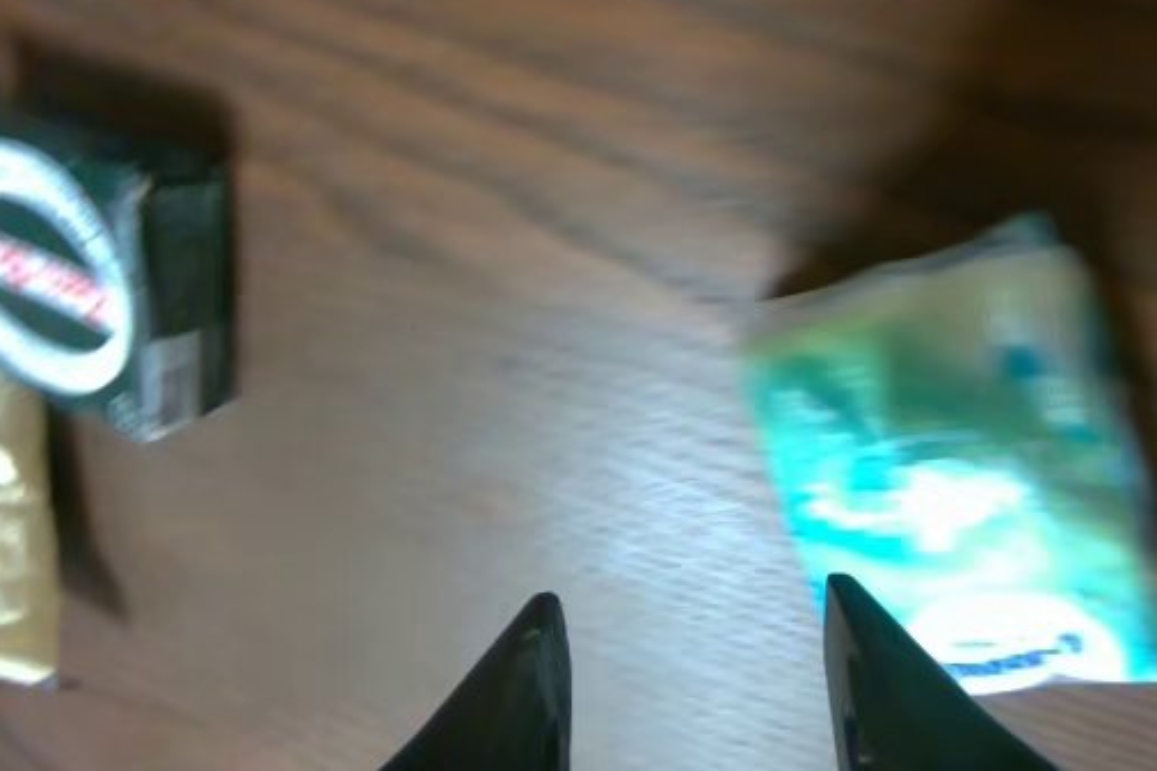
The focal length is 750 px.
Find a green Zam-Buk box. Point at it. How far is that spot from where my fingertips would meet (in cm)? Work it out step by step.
Where the fingertips would meet: at (673, 647), depth ≈ 9.5 cm
Green Zam-Buk box: at (90, 229), depth ≈ 15.1 cm
Forward = object depth − fingertip depth = 15.1 − 9.5 = 5.6 cm
Right of the fingertips ≈ -12.0 cm
Down from the fingertips ≈ -6.5 cm
Distance = √(forward² + right² + down²) = √(5.6² + (-12.0)² + (-6.5)²) = 14.8 cm
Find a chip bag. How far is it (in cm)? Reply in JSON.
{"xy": [934, 378], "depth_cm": 11.4}
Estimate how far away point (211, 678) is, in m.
0.233
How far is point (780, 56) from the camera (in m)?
0.126
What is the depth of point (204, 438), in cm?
19.7
